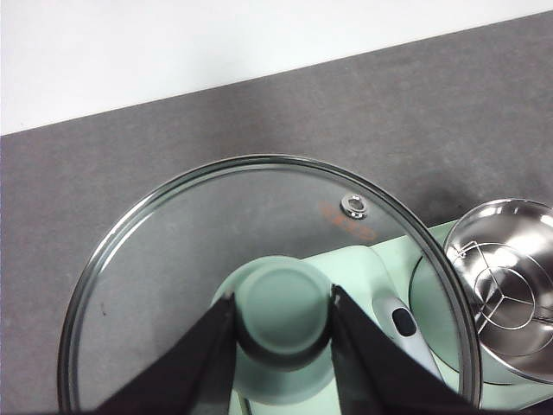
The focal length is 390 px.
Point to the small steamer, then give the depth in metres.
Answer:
(518, 225), 0.372 metres

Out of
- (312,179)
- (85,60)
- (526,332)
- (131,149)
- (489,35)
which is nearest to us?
(312,179)

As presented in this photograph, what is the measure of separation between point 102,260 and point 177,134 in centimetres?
42.3

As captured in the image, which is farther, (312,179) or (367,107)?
(367,107)

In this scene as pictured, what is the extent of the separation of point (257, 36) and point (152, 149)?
0.207 m

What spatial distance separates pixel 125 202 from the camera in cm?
50.7

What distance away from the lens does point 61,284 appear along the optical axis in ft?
1.509

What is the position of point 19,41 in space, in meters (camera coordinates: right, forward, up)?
(-0.286, 0.425, 0.181)

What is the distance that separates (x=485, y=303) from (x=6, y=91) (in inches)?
23.49

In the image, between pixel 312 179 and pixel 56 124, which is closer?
pixel 312 179

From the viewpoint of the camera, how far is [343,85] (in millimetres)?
596

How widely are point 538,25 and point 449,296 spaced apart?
0.707m

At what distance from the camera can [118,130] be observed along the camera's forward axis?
1.817ft

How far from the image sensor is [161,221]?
0.168 metres

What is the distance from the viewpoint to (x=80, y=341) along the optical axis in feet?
0.478

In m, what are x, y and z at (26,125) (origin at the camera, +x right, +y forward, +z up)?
(-0.353, 0.542, 0.113)

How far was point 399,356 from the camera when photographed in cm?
8.2

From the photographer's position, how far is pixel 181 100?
1.896ft
